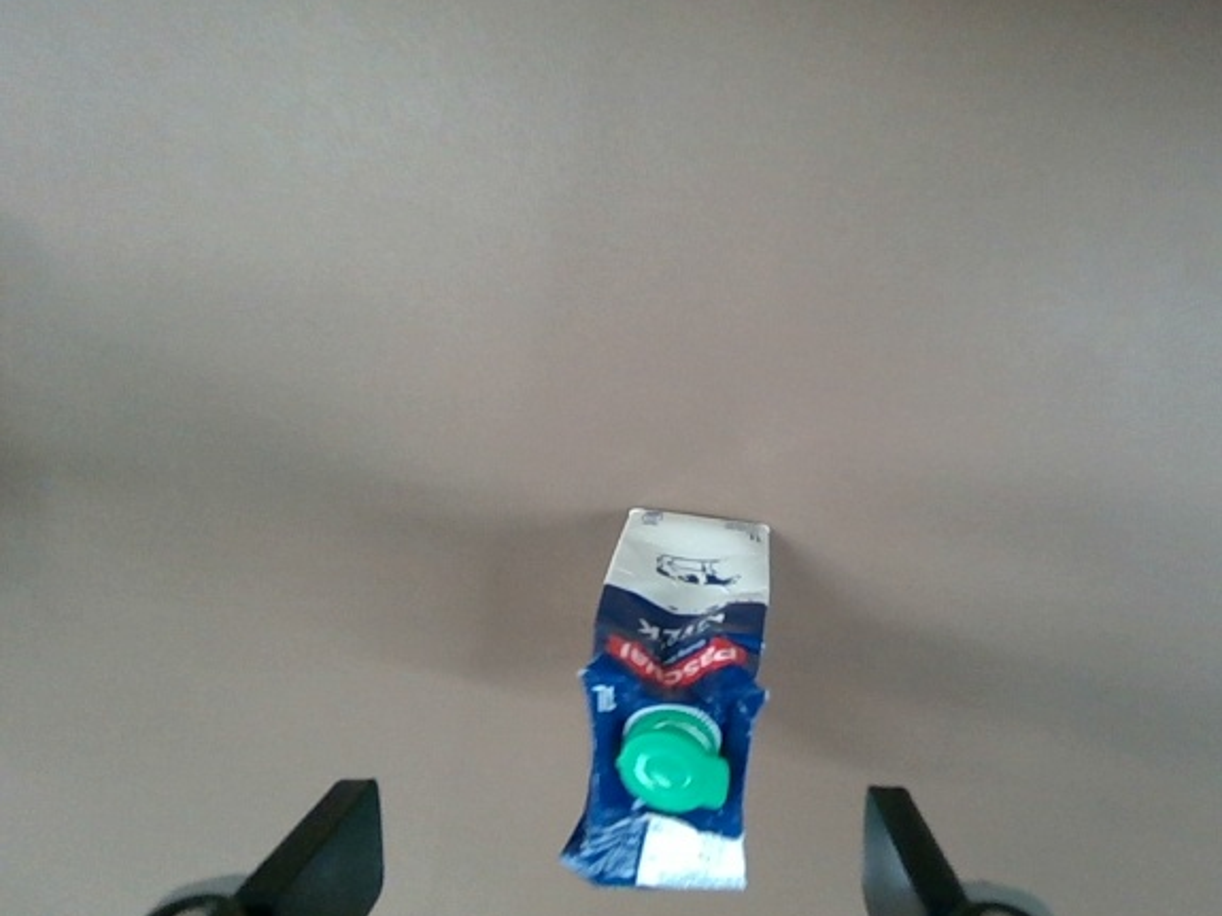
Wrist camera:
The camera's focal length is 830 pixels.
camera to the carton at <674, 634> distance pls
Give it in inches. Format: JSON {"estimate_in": 11.9}
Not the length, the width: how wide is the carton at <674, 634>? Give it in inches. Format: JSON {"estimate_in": 2.1}
